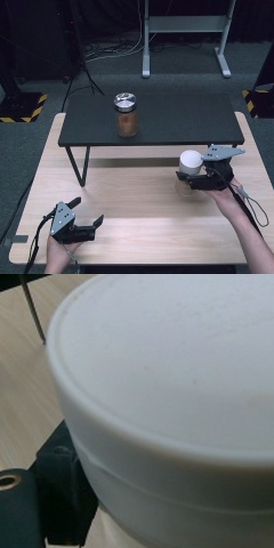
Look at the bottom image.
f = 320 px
Camera distance of the point at (x=21, y=295)?
25.3 inches.
Compute the depth difference, the point at (x=38, y=349) minus the point at (x=5, y=438).
4.4 inches.
As seen in the photo, which lies farther from the camera: the point at (x=2, y=370) or the point at (x=28, y=424)?
The point at (x=2, y=370).
